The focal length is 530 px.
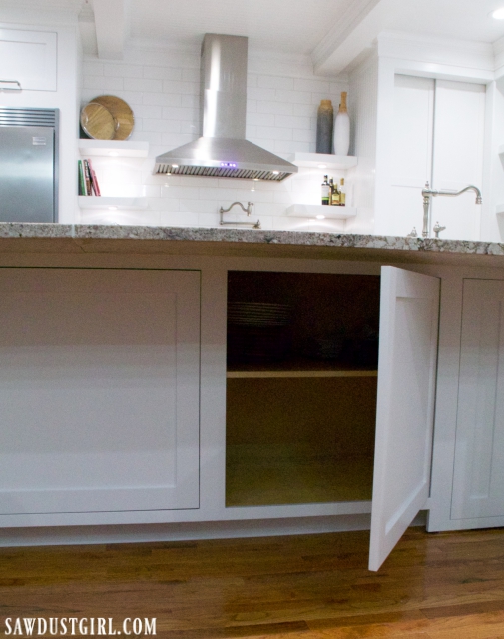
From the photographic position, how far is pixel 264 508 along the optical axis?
140cm

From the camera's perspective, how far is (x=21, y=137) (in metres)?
3.24

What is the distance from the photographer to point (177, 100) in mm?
3834

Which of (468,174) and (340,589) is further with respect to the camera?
(468,174)

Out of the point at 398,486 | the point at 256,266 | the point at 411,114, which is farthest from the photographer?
the point at 411,114

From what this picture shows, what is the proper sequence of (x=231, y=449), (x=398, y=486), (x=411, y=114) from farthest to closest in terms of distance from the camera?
1. (x=411, y=114)
2. (x=231, y=449)
3. (x=398, y=486)

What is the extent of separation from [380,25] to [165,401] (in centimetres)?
290

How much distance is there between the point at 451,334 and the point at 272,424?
2.92 ft

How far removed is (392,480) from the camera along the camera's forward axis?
1.07 meters

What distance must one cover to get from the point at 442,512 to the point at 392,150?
2.77m

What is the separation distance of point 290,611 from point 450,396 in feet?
2.27

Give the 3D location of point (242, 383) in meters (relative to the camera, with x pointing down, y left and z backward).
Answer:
(0.25, 0.04, -2.09)

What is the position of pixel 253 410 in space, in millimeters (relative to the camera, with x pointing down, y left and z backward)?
(362, -8, -2098)

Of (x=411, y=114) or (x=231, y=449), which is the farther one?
(x=411, y=114)

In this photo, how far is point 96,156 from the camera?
3715 mm

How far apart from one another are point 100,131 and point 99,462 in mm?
2894

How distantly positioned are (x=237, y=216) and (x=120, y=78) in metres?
1.26

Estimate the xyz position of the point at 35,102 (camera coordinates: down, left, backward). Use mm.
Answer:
(-1332, 1329, -3246)

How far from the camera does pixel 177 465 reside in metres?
1.33

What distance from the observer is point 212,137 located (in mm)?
3650

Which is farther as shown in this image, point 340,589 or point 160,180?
point 160,180

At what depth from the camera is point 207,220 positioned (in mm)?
3873

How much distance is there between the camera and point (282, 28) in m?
3.56
